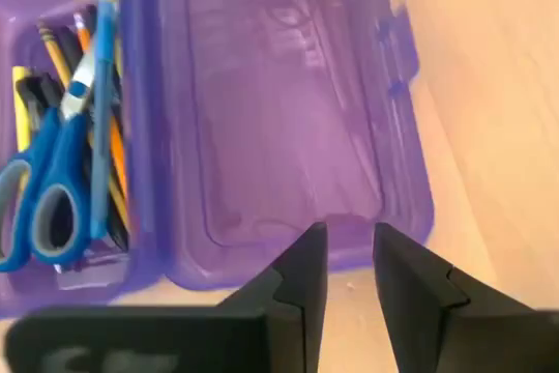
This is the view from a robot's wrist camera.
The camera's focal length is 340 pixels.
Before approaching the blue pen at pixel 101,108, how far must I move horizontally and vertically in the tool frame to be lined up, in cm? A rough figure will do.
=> left: 14, up: 3
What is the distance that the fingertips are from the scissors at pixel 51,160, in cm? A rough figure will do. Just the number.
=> 20
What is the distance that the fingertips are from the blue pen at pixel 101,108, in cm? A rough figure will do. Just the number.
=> 18
